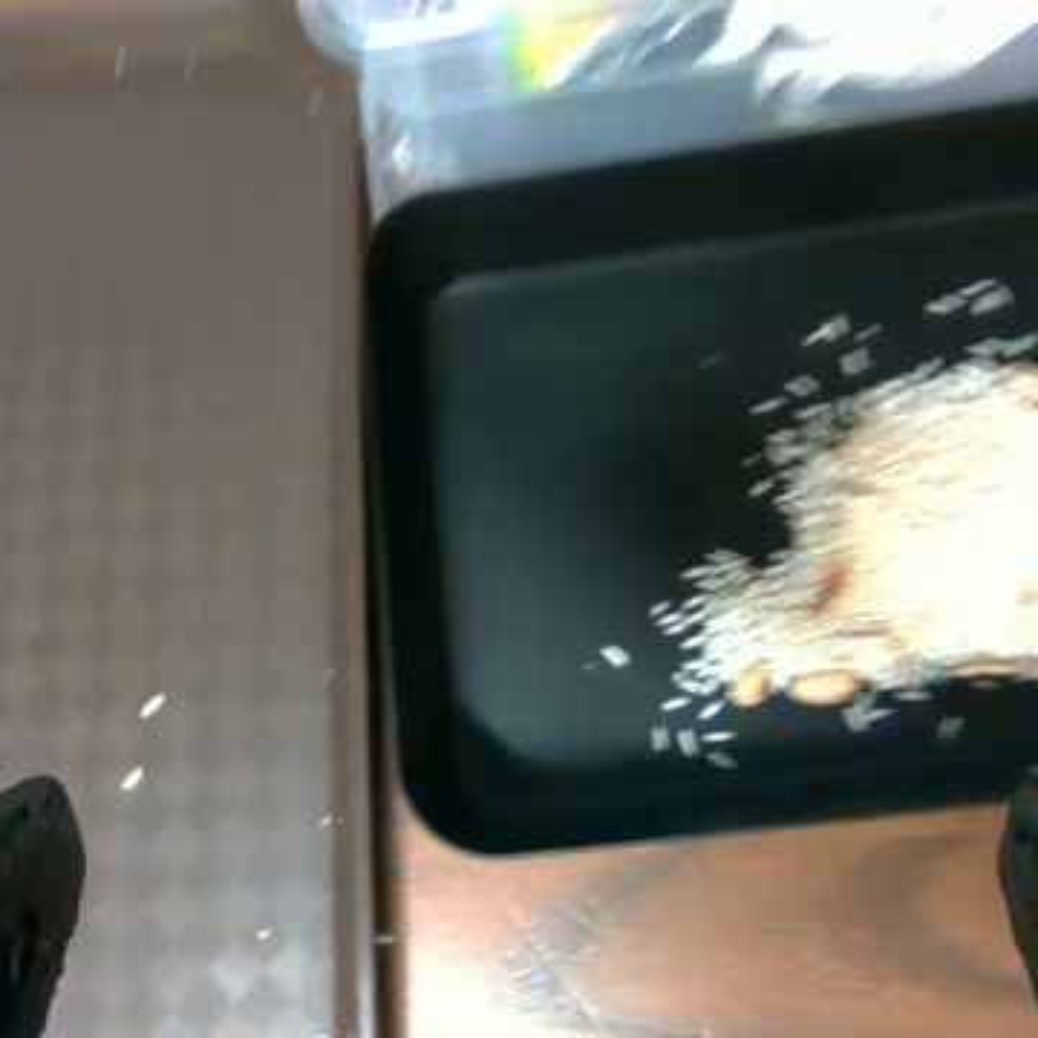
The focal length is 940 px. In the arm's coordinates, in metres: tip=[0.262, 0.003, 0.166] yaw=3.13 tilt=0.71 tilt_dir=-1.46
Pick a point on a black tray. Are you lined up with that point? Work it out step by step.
Black tray: at (598, 301)
Spot straight below the gripper: (589, 806)
Gap right in the picture ≈ 0.005 m
Gap up in the picture ≈ 0.155 m
Picture right, in the arm's axes = (cos(yaw), sin(yaw)) = (cos(3.13), sin(3.13)) = (-1.000, 0.012)
Picture up, in the arm's axes = (-sin(yaw), cos(yaw)) = (-0.012, -1.000)
Move = gap right × picture right + gap up × picture up = 0.005 × (-1.000, 0.012) + 0.155 × (-0.012, -1.000) = (-0.007, -0.155) m
Goal = tip + move = (0.262, 0.003) + (-0.007, -0.155) = (0.255, -0.152) m
Length of the move = √((-0.007)² + (-0.155)²) = 0.155 m
Lined up (within 0.02 m)? 0.155 ≥ 0.02, so no
